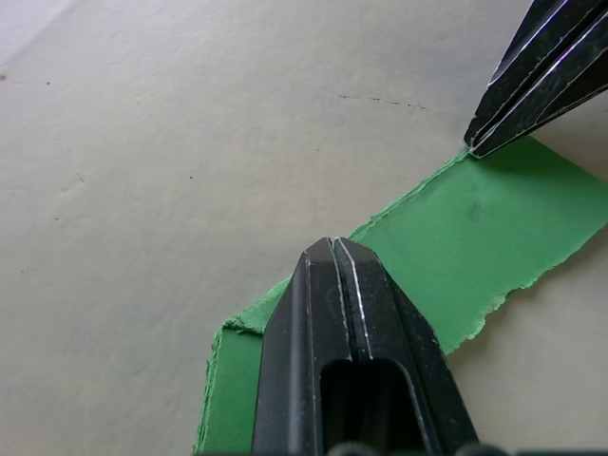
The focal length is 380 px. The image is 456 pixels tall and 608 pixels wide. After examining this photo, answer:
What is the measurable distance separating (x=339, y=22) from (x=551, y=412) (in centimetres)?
15.0

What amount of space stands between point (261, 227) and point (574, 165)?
9.8cm

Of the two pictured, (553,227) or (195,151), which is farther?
(195,151)

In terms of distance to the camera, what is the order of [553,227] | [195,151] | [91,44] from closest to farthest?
[553,227] → [195,151] → [91,44]

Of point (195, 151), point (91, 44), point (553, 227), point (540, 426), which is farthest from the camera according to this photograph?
point (91, 44)

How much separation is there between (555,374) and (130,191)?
129 mm

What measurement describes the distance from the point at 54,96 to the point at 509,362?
0.572 feet

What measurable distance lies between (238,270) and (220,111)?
6.2 cm

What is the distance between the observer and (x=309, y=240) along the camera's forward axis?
4.32 inches

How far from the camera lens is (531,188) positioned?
0.112 m

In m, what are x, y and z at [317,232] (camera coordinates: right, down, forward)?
(0.004, 0.002, 0.111)

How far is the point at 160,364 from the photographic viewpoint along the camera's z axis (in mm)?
95

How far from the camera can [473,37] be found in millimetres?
146

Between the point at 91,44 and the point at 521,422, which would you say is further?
the point at 91,44

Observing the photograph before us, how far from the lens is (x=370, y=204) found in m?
0.115

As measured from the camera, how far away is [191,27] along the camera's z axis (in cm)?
15.7

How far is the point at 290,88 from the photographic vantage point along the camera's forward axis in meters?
0.139

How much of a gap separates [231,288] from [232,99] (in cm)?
7.2

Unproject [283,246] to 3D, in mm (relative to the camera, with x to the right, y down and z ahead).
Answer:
(-6, 6, 109)

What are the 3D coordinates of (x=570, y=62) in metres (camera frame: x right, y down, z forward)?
(0.067, -0.041, 0.094)

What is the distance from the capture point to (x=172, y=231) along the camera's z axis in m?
0.113

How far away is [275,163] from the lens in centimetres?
12.3
